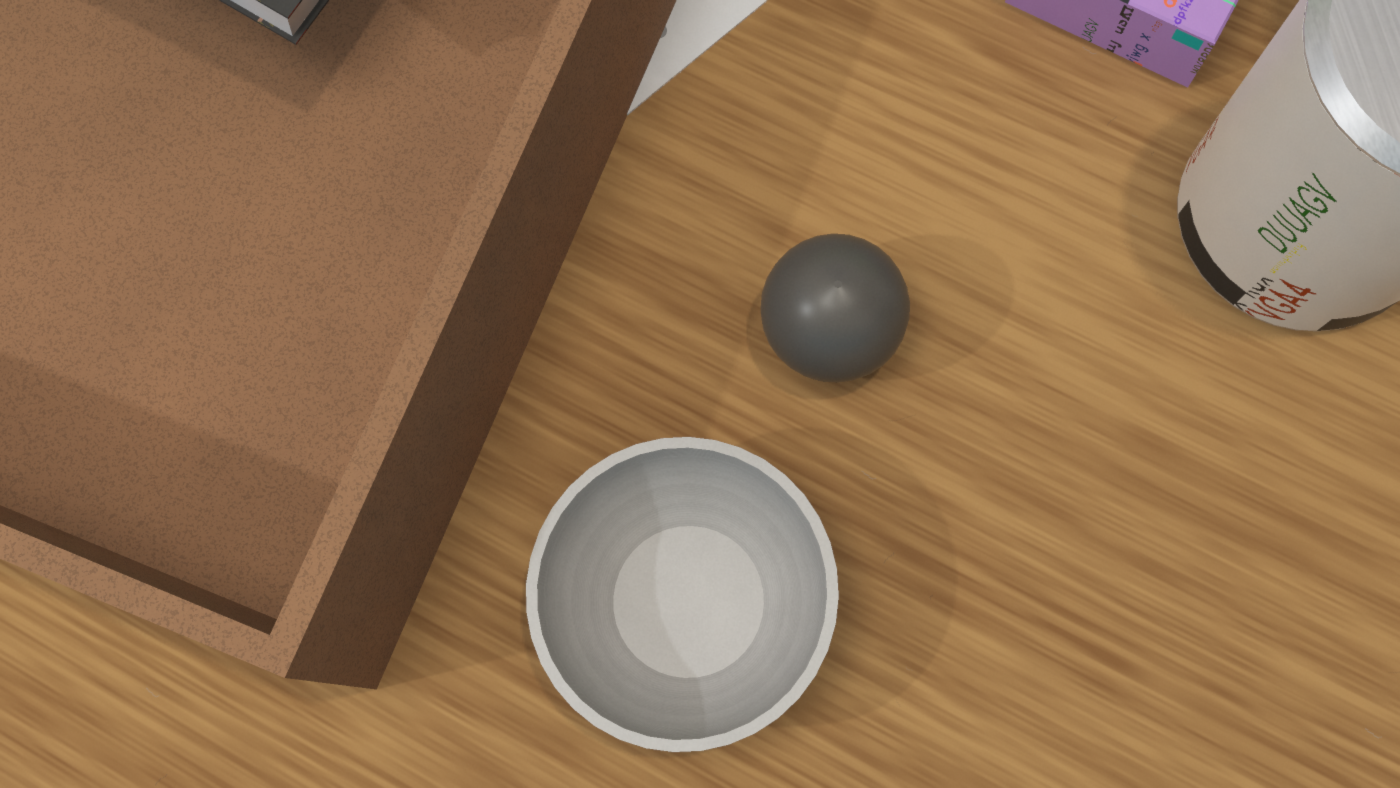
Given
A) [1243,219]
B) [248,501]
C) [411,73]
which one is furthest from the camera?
[411,73]

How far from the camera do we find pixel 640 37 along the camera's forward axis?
413mm

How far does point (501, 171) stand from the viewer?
346 millimetres

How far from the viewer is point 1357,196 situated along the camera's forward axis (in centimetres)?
31.6

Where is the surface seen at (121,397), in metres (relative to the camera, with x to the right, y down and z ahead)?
(-0.177, 0.001, 0.413)

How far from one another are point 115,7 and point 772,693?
31.1cm

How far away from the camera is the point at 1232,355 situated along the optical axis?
39.9 cm

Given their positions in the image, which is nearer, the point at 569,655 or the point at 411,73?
the point at 569,655

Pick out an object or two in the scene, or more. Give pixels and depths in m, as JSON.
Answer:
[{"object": "bowl", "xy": [682, 594], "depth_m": 0.387}]

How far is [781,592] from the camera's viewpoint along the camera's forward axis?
382mm

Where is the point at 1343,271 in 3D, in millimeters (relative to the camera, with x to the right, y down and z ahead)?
(167, -32, 350)

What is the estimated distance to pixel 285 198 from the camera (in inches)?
16.78

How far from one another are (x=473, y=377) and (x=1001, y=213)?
0.554 ft

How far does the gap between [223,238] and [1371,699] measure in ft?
1.199

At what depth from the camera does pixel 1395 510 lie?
1.265ft

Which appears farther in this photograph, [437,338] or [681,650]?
[681,650]

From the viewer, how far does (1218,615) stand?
381 millimetres

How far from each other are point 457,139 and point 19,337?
14.9 centimetres
